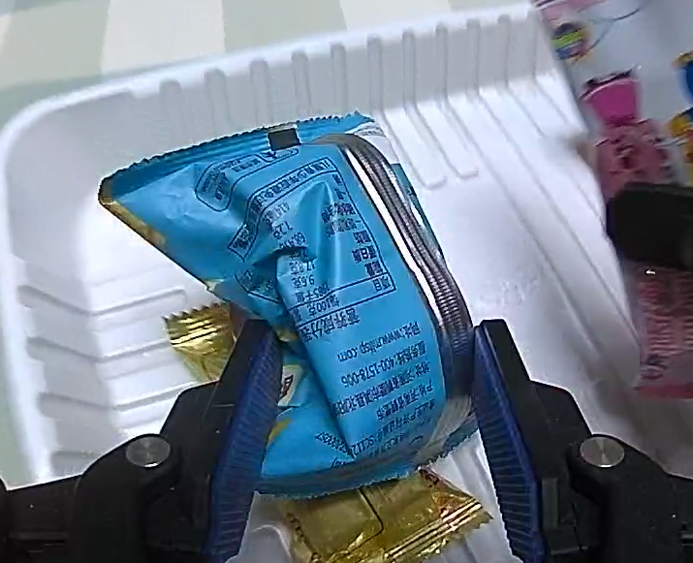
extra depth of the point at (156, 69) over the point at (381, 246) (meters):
0.127
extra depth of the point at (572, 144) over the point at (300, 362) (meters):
0.124
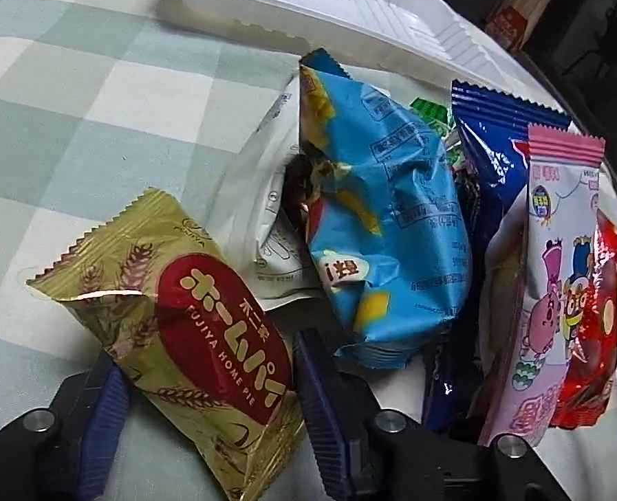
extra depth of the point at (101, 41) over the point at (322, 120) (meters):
0.082
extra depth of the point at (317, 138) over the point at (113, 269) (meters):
0.033
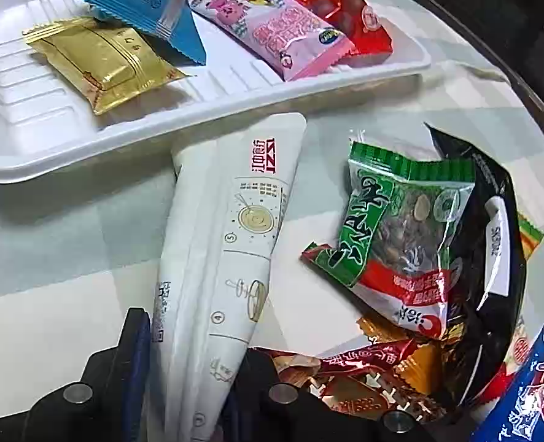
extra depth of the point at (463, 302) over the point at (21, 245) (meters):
0.021
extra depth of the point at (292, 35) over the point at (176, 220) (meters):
0.097
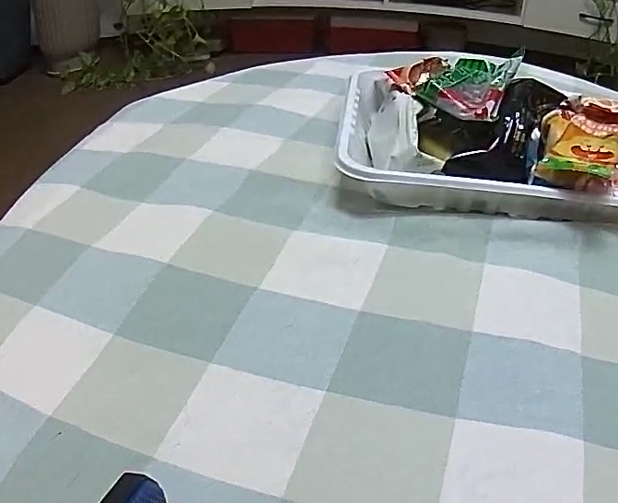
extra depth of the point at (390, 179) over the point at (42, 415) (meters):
0.098
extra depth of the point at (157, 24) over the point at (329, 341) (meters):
1.825
